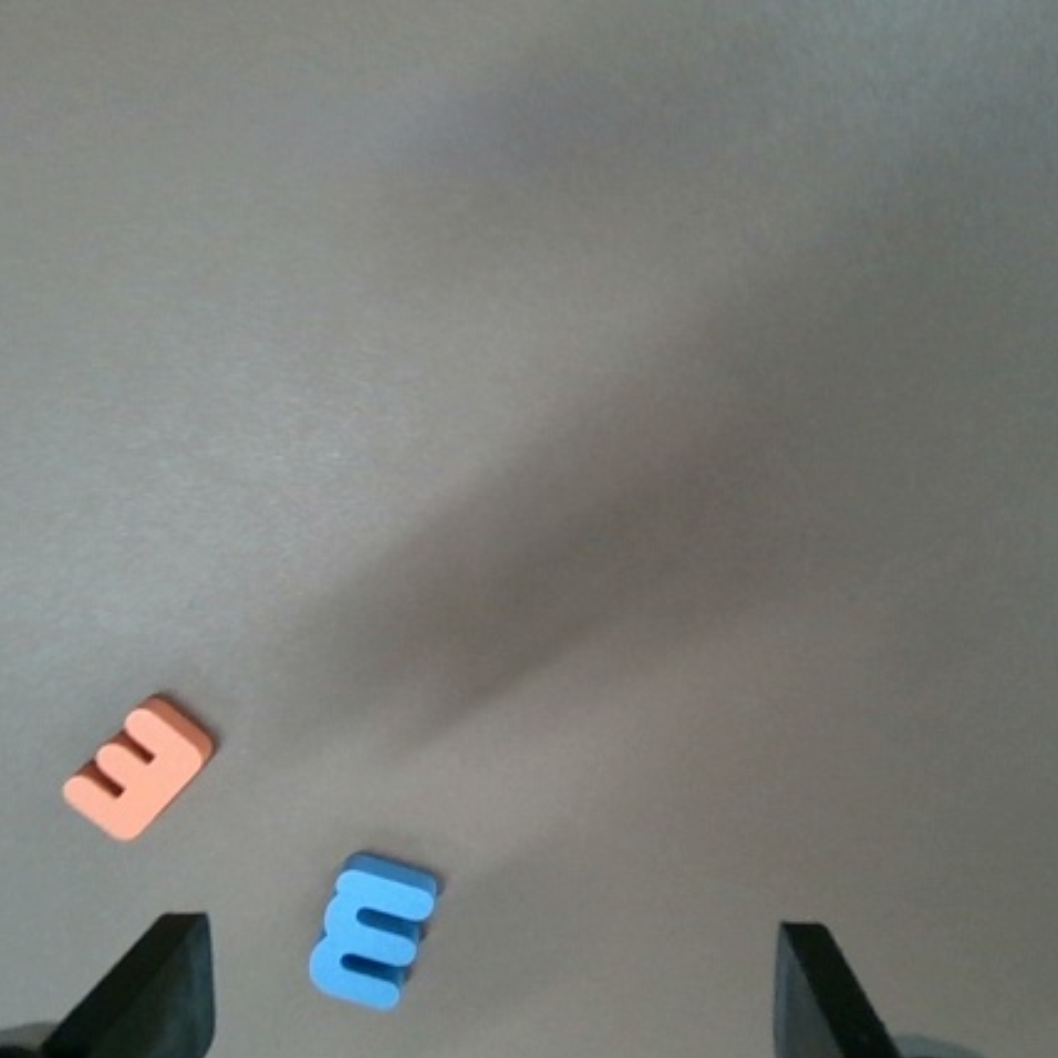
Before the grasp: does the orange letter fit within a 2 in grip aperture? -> yep
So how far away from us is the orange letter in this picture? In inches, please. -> approximately 8.7 in
